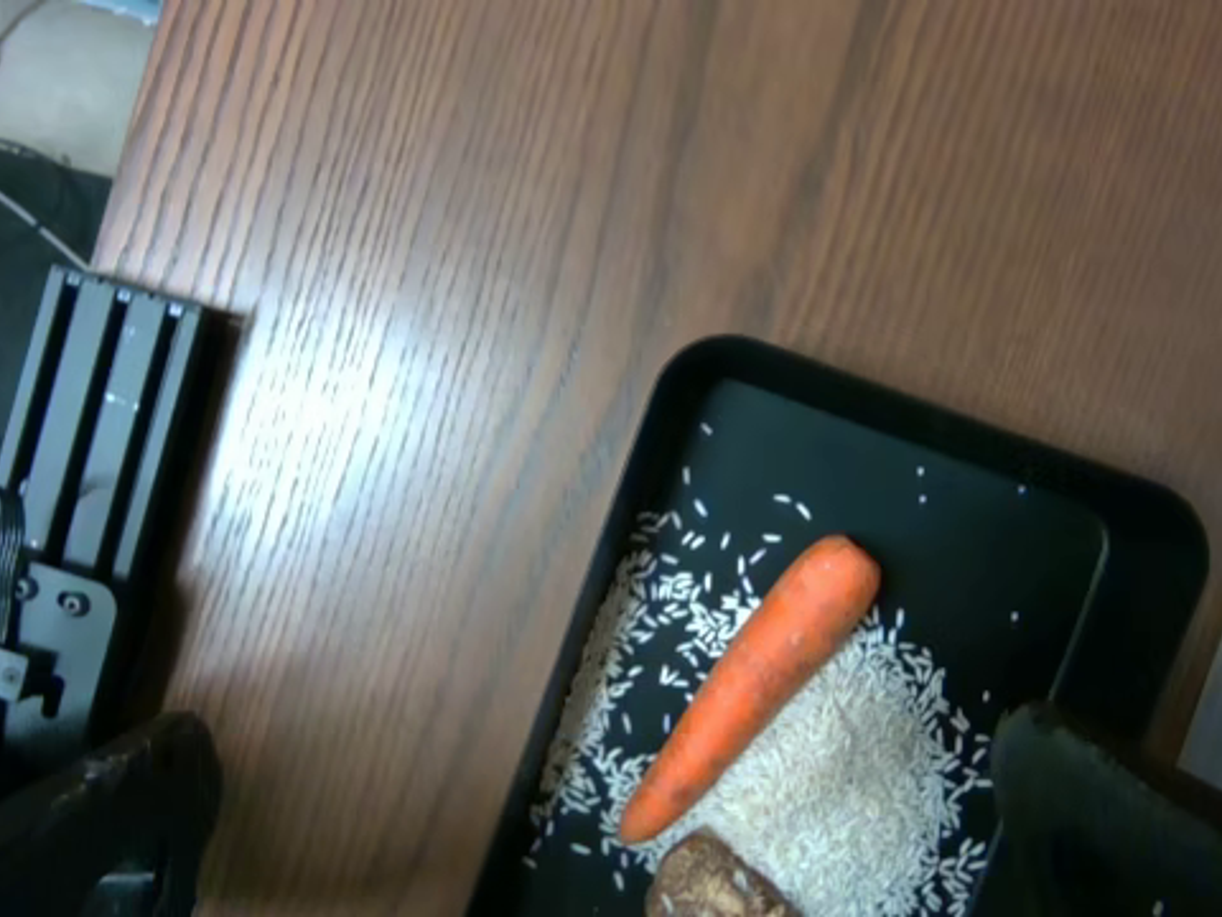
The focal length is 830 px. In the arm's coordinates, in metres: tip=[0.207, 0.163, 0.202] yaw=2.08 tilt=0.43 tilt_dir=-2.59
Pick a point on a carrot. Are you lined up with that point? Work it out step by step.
Carrot: pixel (795, 632)
Where the gripper would land: (614, 543)
Error right in the image: about 0.062 m
Error up in the image: about -0.029 m
Image right, in the arm's axes = (cos(yaw), sin(yaw)) = (cos(2.08), sin(2.08)) = (-0.487, 0.873)
Image up, in the arm's axes = (-sin(yaw), cos(yaw)) = (-0.873, -0.487)
Move = error right * image right + error up * image up = 0.062 * (-0.487, 0.873) + (-0.029) * (-0.873, -0.487) = (-0.005, 0.068) m
Goal = tip + move = (0.207, 0.163) + (-0.005, 0.068) = (0.202, 0.231) m
Length of the move = sqrt((-0.005)^2 + 0.068^2) = 0.068 m
Lined up (within 0.02 m)? 0.068 >= 0.02, so no
